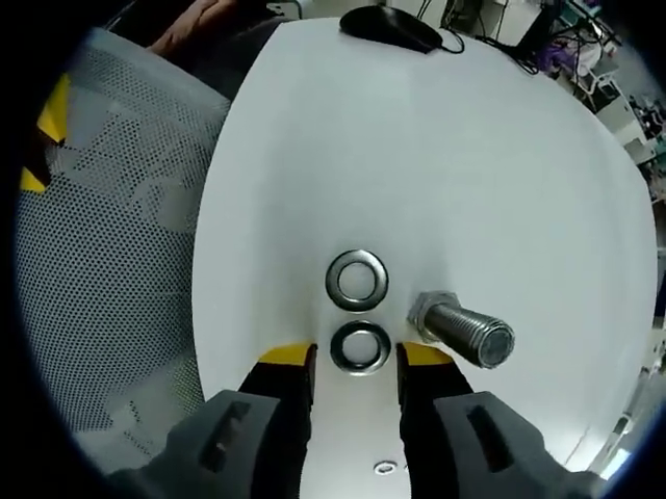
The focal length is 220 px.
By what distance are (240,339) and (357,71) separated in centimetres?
23.1

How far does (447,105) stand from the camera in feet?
0.461

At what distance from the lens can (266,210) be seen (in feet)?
0.437

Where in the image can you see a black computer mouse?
(381,25)

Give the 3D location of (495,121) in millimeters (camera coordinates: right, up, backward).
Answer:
(134, 116, -139)

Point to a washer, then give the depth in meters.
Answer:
(360,347), 0.123 meters

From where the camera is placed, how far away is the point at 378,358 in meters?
0.121

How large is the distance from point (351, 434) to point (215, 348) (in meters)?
0.114

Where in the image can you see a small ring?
(387,468)

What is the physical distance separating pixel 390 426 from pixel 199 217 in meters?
0.205

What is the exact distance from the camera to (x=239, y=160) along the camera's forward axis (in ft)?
0.453

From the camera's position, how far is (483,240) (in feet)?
0.422

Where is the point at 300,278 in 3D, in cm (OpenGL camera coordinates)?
(-2.8, -1.7, -12.8)

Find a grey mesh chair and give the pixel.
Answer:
(104,250)

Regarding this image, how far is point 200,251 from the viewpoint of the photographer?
0.132 m

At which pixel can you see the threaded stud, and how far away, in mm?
(464, 333), 71 mm

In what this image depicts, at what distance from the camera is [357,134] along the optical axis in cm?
13.8

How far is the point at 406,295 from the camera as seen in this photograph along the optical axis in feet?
0.414

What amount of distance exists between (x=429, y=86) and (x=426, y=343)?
203mm

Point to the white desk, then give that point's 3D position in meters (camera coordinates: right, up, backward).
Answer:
(458, 166), at (0.079, 0.059, -0.134)
